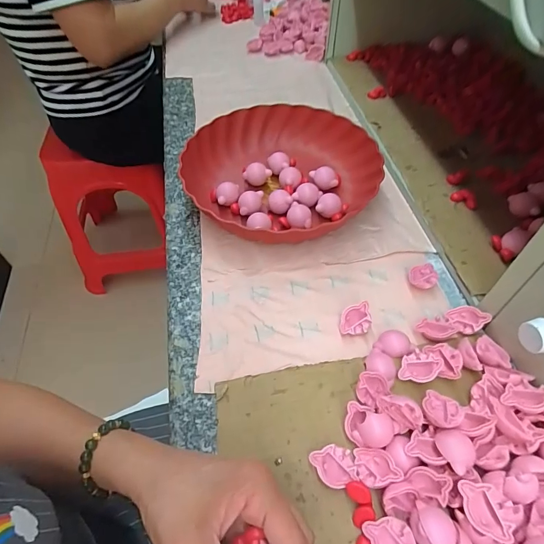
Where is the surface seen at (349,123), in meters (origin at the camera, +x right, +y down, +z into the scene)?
(0.108, -0.206, 0.529)

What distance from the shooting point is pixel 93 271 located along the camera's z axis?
130.2cm

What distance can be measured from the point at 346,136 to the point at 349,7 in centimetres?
37.4

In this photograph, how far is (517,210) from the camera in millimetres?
455

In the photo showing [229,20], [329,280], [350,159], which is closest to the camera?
[329,280]

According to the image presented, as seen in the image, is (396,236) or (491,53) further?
(491,53)

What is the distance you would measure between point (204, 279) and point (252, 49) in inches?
24.94

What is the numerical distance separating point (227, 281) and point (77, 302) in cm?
117.2

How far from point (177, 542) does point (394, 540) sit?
14.8cm

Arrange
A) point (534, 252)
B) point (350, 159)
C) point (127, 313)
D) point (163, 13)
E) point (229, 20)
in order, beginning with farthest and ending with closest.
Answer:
point (127, 313), point (229, 20), point (163, 13), point (350, 159), point (534, 252)

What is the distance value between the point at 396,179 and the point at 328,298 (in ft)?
0.726

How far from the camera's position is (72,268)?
4.354 feet

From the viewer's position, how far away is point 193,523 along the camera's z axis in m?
0.216

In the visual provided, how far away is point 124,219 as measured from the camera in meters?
1.605

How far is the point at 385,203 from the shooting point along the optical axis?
49.4 cm

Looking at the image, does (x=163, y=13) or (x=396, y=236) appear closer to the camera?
(x=396, y=236)

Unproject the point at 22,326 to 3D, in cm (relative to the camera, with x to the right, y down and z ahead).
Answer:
(-93.1, 20.2, 139.2)

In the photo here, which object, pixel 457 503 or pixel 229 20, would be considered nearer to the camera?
pixel 457 503

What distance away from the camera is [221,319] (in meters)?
0.386

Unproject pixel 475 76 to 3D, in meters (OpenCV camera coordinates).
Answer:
(0.353, -0.341, 0.666)

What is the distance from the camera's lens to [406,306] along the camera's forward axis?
1.295ft

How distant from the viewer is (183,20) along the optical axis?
3.041 ft

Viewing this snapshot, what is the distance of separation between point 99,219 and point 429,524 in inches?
62.11
